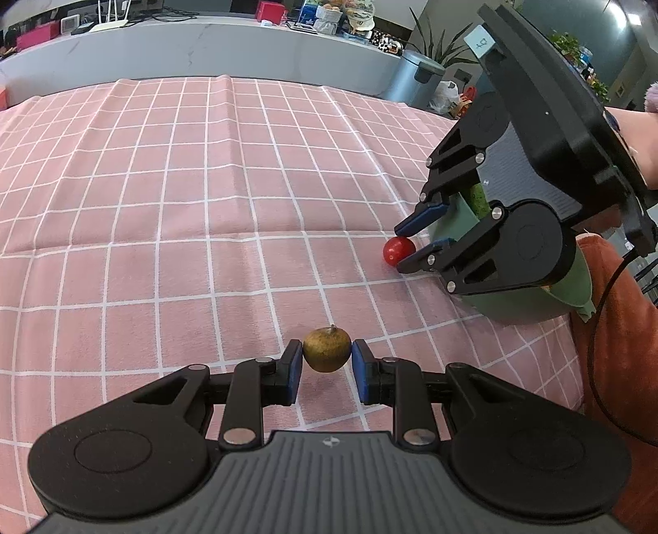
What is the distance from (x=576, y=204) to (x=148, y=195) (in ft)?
0.971

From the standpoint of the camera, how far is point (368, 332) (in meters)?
0.217

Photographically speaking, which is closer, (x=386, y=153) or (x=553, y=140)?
(x=553, y=140)

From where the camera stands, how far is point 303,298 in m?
0.216

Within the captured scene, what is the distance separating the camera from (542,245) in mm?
125

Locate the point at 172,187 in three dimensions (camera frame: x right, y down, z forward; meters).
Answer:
(-0.137, -0.076, 0.238)

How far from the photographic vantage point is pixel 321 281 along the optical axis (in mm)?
229

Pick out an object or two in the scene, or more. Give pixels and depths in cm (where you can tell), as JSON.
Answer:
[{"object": "small brown-yellow fruit", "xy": [327, 349], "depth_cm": 15.8}, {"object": "pink checked tablecloth", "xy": [164, 205], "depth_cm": 22.4}, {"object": "green vegetable", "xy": [479, 197]}, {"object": "green bowl", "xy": [571, 283], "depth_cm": 25.1}]

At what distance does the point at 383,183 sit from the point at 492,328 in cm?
19.5

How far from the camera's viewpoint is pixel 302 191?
281mm

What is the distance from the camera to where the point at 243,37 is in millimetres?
1130

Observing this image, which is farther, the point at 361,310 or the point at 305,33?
the point at 305,33

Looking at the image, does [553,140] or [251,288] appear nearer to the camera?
[553,140]

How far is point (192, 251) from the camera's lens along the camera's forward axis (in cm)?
20.7

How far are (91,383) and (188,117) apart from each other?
308mm

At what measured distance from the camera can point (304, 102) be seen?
16.04 inches

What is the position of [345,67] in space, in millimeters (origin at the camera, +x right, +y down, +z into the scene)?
(89, -1155, 1432)

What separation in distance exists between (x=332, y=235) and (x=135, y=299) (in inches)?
6.44
